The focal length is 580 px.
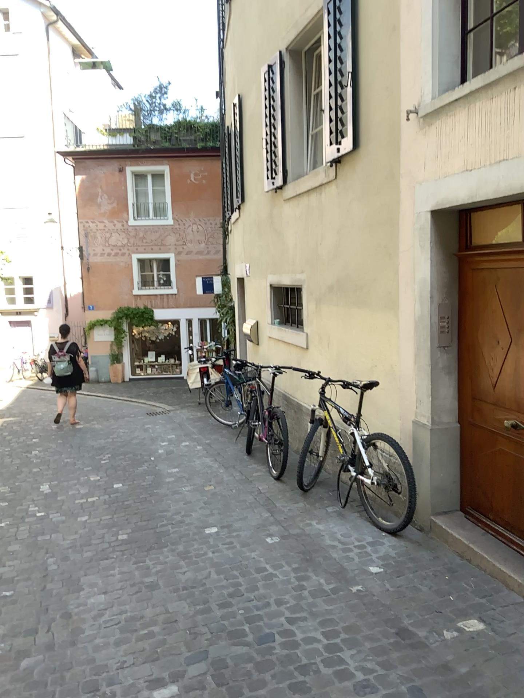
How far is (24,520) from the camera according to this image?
4.61 m

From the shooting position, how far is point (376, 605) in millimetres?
2979

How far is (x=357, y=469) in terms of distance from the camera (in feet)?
14.1

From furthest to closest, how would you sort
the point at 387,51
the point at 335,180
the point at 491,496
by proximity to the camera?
1. the point at 335,180
2. the point at 387,51
3. the point at 491,496

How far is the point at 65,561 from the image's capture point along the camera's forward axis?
3822mm

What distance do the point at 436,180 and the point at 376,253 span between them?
95 cm

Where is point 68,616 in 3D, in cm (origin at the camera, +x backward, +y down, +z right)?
(-313, 145, -105)

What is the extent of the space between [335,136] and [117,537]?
3573mm

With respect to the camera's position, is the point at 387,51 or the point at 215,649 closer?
the point at 215,649

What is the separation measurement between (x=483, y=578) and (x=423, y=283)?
68.5 inches

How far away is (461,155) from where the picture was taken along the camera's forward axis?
320cm

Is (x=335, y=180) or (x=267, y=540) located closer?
(x=267, y=540)

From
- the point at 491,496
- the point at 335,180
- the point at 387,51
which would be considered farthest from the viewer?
the point at 335,180

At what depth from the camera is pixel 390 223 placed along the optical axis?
408cm

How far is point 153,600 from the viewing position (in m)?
3.24

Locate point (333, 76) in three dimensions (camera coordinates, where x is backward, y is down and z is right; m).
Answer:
(-4.76, -2.21, 0.57)

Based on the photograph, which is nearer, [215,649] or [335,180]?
[215,649]

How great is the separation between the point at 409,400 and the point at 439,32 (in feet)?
7.56

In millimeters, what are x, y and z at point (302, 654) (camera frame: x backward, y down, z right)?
(-2605, 1377, 178)

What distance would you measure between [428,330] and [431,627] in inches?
68.2

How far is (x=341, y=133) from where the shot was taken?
4.69m

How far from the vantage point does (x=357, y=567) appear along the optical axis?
344 cm

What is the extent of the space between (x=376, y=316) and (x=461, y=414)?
39.0 inches
